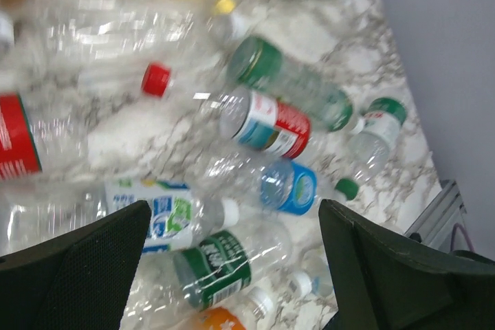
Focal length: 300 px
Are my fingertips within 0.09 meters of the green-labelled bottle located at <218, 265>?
no
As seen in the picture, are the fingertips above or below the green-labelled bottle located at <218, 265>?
above
